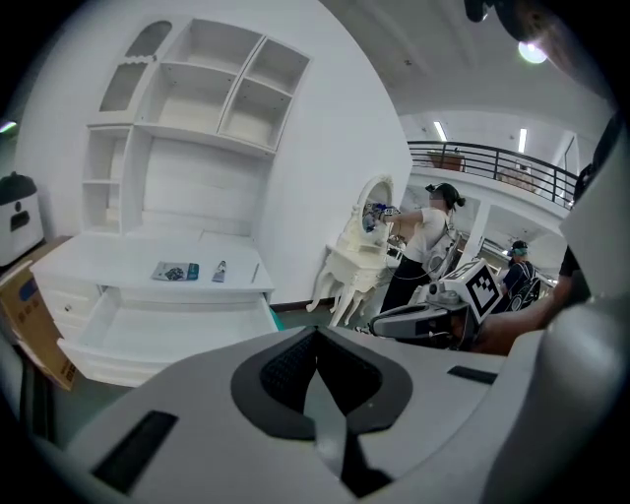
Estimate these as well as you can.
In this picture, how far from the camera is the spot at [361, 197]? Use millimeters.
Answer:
Somewhere near 1354 mm.
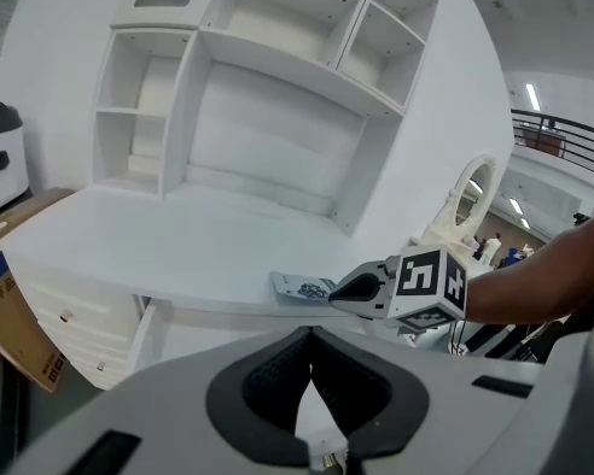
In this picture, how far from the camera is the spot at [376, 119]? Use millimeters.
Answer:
Somewhere near 656 mm.
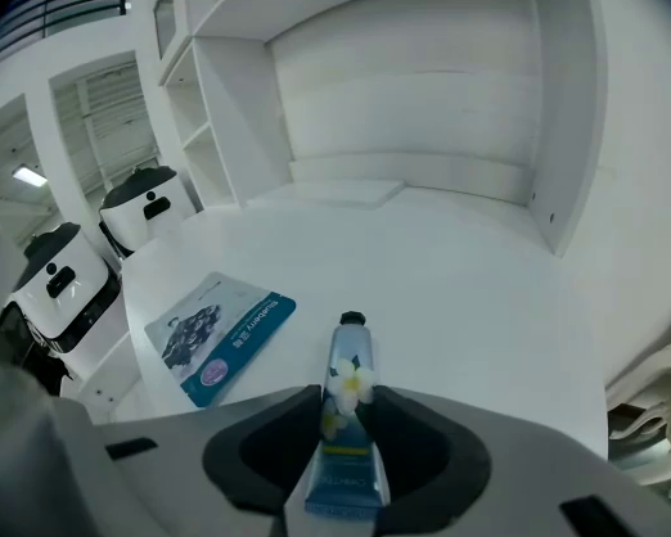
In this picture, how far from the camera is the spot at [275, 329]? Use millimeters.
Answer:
Somewhere near 151 mm.
